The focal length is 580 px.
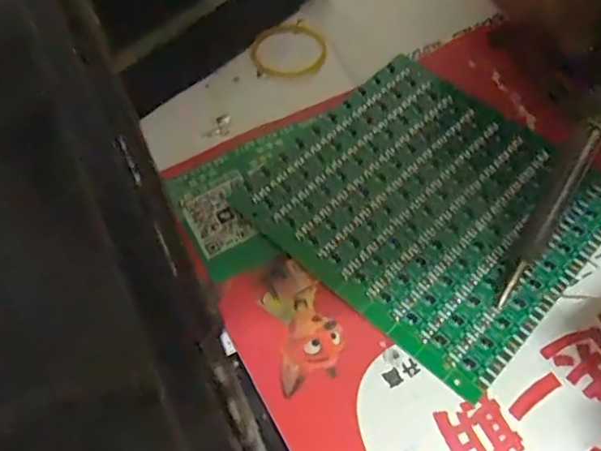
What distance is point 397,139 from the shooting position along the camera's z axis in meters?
0.208

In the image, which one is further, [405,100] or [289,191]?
[405,100]

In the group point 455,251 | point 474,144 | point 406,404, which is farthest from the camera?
point 474,144

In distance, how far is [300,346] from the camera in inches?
6.78

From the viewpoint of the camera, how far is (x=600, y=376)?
16.5 centimetres

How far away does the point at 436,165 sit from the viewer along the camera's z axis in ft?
0.662

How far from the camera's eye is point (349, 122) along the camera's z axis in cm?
21.2

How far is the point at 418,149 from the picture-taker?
0.205 m

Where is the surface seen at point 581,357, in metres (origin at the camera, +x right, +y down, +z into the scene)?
(0.081, 0.038, 0.169)

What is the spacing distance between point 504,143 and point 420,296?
6.8 cm

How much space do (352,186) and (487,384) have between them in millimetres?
76

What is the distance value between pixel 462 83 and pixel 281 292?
110mm

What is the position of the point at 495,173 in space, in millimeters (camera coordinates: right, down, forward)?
(67, -18, 199)

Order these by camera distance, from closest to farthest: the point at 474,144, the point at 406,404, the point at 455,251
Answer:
the point at 406,404
the point at 455,251
the point at 474,144

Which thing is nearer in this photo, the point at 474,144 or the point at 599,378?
the point at 599,378

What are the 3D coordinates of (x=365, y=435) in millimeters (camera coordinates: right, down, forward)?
(17, 56, 156)

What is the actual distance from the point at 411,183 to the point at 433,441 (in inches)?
3.30

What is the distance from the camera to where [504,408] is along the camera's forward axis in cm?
16.0

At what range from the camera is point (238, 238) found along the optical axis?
19.2 centimetres

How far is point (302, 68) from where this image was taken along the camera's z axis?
0.235m

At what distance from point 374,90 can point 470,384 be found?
0.113m

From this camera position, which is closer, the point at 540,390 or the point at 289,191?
the point at 540,390

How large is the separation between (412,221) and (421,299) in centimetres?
2.8
